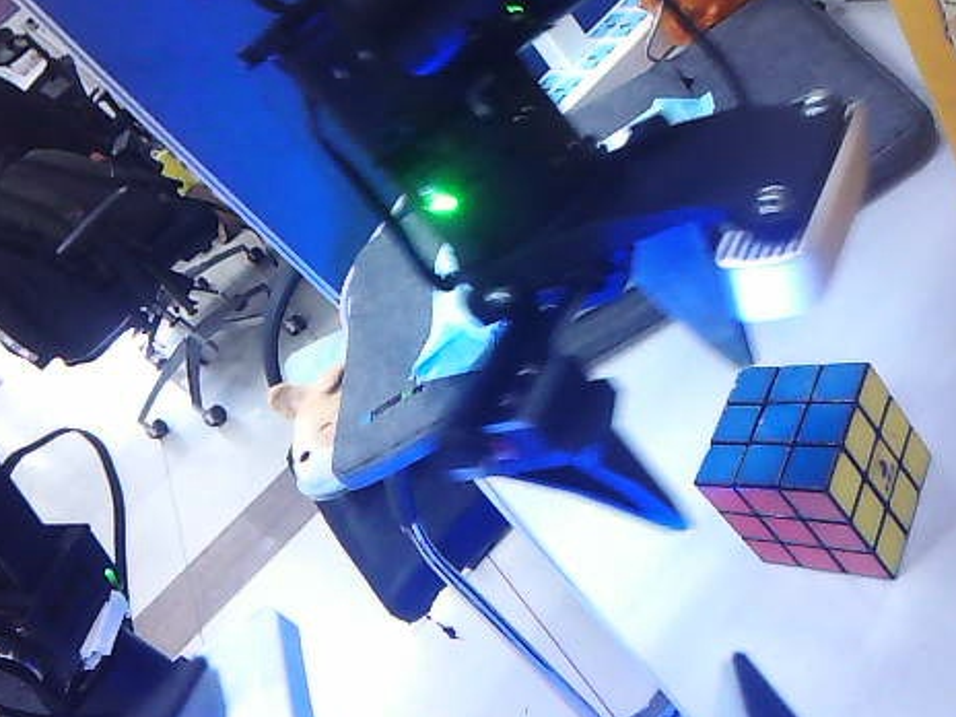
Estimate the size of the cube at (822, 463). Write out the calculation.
True size ≈ 8.1 cm
Endpoints: (713, 432), (919, 492)
Size in the image = √((919 − 713)² + (492 − 432)²) = 215 px
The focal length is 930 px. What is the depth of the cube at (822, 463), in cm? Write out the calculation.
Distance = focal length × true size / size in the image = 930 × 8.1 / 215 = 35.0 cm
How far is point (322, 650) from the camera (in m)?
1.942
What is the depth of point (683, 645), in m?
0.379
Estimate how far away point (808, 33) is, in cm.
62.5
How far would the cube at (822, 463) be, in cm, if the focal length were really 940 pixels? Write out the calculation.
Distance = focal length × true size / size in the image = 940 × 8.1 / 215 = 35.4 cm
